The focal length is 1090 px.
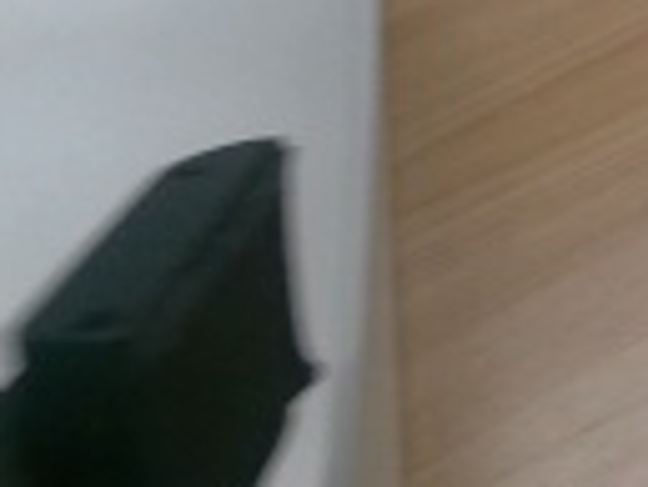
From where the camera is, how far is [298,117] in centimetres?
26.1

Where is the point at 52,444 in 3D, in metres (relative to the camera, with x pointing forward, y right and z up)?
(0.079, -0.018, -0.014)

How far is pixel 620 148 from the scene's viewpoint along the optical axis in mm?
239

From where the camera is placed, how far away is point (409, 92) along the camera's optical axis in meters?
0.258

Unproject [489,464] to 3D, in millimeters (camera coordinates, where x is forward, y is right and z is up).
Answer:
(213, 33, -43)

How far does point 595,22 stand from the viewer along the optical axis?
256 mm

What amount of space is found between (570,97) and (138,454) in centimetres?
19.0

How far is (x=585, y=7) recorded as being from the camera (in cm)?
25.8

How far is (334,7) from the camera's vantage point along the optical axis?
274 mm

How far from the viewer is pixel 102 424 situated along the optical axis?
77 millimetres

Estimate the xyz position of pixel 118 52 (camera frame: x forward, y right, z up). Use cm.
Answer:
(28.1, -4.8, 4.7)

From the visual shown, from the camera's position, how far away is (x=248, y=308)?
0.093 m

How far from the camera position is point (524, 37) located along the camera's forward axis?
0.847 feet

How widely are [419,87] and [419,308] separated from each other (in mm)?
57
